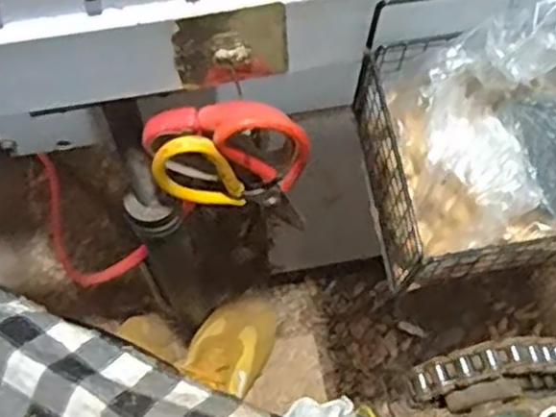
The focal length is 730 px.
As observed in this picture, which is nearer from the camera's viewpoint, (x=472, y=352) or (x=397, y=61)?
(x=397, y=61)

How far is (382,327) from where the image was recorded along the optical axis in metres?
1.206

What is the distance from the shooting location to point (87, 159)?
1.358 m

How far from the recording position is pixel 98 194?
1.329 metres

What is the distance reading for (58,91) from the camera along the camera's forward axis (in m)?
0.417

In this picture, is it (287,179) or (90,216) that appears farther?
(90,216)

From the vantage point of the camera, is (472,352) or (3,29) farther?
(472,352)

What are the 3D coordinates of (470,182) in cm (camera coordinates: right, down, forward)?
(10.6, -1.5, 40.0)

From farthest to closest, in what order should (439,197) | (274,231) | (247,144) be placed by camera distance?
(274,231), (247,144), (439,197)

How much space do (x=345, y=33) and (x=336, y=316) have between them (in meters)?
0.861

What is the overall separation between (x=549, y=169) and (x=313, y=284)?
0.840 metres

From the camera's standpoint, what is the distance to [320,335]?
1.213 m

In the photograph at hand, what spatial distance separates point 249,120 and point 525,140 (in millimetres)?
164

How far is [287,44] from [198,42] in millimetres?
51

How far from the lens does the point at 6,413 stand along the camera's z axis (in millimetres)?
474

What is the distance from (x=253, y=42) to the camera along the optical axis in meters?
0.409

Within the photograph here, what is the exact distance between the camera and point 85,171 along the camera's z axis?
1350mm

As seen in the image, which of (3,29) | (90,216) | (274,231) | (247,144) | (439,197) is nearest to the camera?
(3,29)

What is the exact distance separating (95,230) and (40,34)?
940 mm

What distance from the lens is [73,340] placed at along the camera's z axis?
19.70 inches

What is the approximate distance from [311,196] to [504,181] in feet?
1.623

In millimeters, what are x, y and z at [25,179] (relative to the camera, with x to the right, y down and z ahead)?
(-463, -54, 1347)

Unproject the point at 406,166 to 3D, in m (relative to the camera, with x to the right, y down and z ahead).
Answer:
(0.076, -0.025, 0.431)
